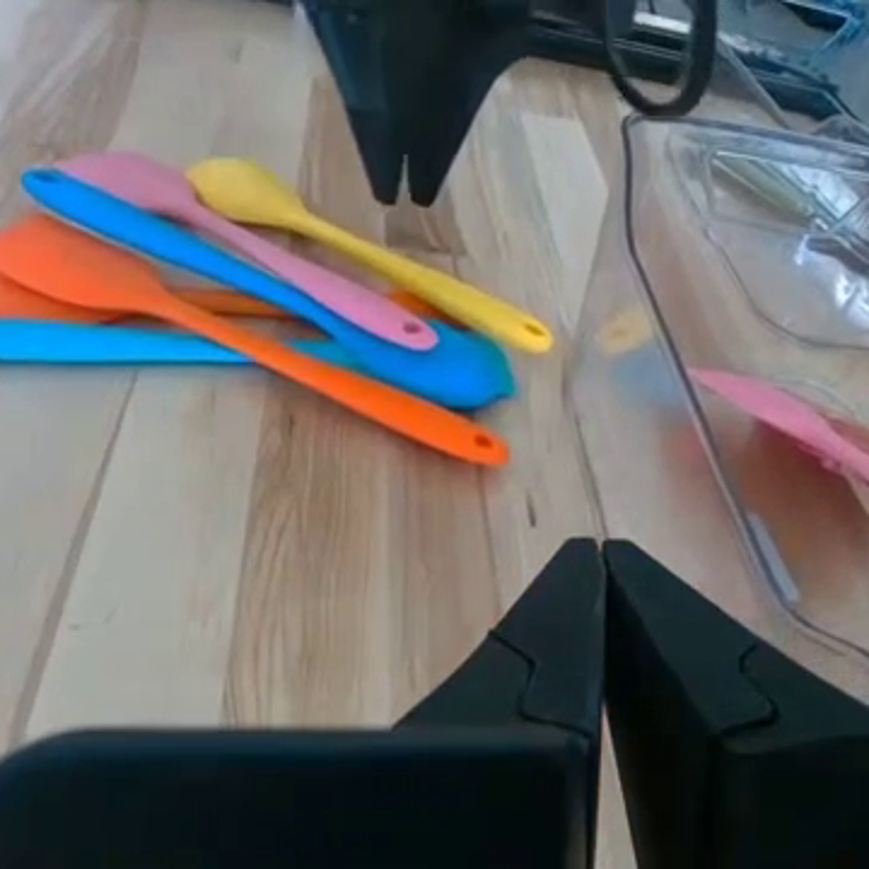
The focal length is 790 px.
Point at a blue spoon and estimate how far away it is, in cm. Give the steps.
Position in the image: (455, 372)
Edge pixels: (44, 207), (512, 390)
Span in the image = √((512 - 44)² + (390 - 207)²) = 503 px
Actual span ≈ 19.4 cm
Distance = focal length · actual span / span in the image = 790 · 19.4 / 503 = 30.5 cm
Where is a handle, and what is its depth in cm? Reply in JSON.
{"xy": [491, 315], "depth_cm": 31.2}
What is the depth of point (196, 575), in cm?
22.8
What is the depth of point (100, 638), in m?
0.208
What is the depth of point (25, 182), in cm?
30.0
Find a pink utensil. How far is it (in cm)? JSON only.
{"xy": [131, 177], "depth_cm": 34.3}
